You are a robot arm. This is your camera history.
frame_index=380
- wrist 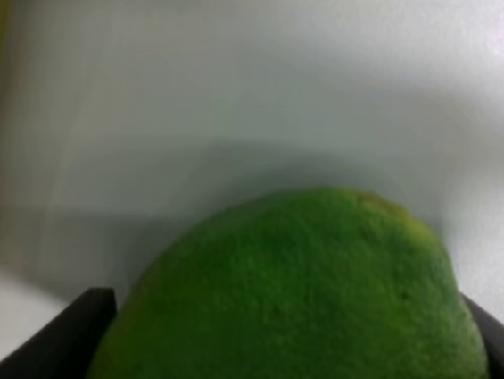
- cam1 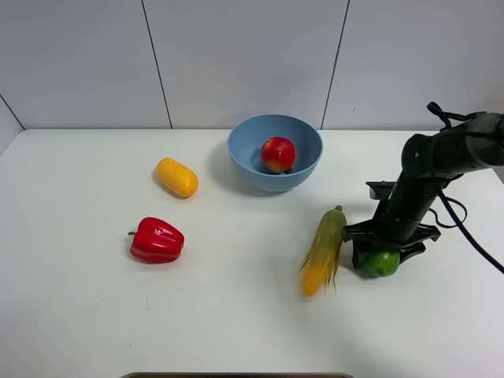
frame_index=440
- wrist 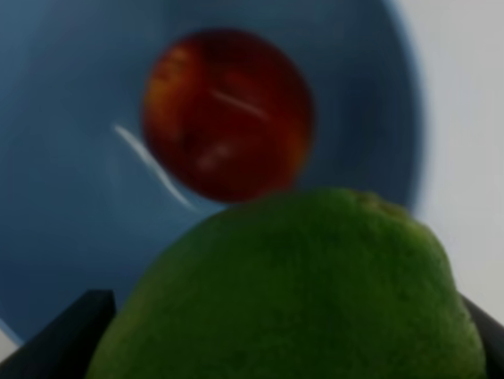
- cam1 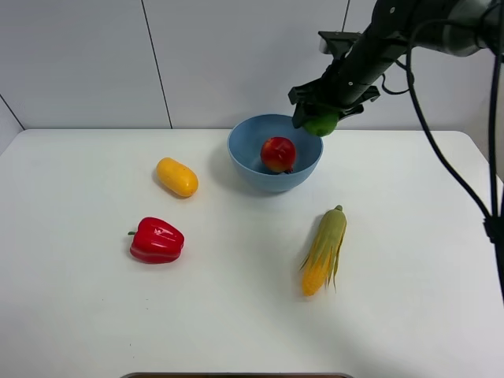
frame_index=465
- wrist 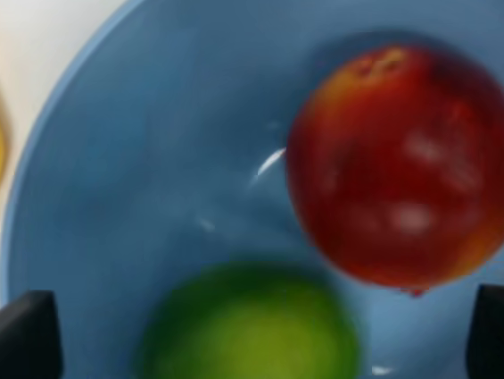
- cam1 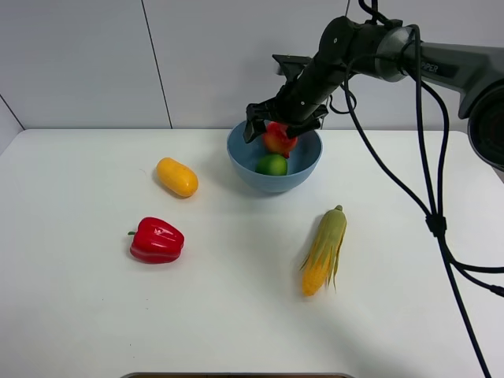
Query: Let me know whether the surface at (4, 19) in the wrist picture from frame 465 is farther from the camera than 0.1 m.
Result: Yes
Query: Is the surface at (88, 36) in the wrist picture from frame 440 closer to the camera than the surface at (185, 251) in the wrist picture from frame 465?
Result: No
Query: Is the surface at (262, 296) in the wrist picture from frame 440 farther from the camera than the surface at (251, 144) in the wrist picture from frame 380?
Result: No
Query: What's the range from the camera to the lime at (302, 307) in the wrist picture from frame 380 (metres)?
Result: Approximately 0.071 m
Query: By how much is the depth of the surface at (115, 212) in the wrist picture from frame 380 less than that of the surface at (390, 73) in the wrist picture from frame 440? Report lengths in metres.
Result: 0.089 m
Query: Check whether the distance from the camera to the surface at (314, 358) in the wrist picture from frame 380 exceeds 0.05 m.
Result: Yes
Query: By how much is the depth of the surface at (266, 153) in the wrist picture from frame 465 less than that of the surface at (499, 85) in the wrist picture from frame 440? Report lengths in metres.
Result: 0.039 m
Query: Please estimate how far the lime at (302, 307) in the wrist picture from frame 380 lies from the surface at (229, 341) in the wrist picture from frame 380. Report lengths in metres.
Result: Approximately 0.010 m
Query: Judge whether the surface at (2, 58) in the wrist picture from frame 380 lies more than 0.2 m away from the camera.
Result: No
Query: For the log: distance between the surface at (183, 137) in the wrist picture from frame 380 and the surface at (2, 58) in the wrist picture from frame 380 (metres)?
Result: Approximately 0.035 m
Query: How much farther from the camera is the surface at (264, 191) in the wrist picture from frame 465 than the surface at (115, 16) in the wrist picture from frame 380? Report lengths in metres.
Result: 0.142 m
